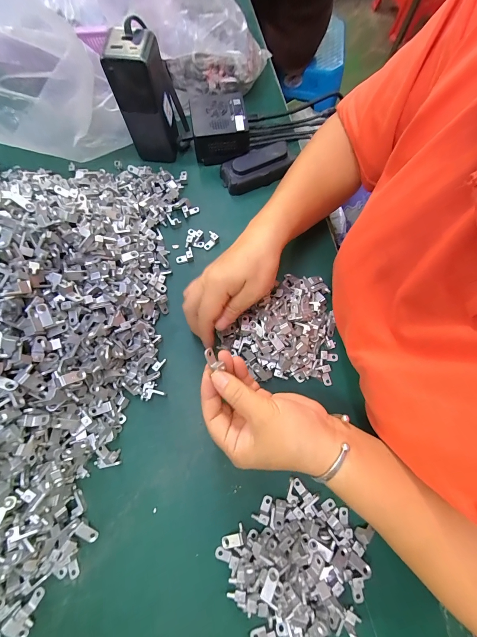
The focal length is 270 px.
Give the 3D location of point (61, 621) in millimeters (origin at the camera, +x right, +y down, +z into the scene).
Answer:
(-163, 280, 249)

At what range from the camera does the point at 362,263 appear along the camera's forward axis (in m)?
0.24

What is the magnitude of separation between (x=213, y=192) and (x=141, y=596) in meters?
0.47

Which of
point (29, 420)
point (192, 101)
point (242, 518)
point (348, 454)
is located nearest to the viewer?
point (348, 454)

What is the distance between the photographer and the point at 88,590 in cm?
25.8

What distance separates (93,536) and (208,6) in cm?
60.4

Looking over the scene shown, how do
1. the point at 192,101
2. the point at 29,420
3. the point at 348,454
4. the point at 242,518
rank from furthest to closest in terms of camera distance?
1. the point at 192,101
2. the point at 242,518
3. the point at 29,420
4. the point at 348,454

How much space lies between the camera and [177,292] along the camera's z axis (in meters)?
0.35

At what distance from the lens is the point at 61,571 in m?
0.26

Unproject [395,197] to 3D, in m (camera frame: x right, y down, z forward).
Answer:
(0.119, -0.092, 0.205)

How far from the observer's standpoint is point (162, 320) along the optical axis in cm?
33.6

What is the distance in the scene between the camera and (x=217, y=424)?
0.743 ft

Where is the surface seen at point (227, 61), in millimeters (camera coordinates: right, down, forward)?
(-15, -355, 372)

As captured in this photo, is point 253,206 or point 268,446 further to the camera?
point 253,206

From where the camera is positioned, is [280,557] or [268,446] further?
[280,557]

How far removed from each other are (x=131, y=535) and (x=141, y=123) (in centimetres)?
48.3

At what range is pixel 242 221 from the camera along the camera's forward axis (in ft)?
1.25

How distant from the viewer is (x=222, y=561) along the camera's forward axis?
26.3 cm

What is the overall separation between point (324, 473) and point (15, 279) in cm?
31.3

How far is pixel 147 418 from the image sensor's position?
11.84 inches

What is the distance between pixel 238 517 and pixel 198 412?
111mm

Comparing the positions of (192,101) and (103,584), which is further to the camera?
(192,101)

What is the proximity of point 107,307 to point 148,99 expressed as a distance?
0.831 feet
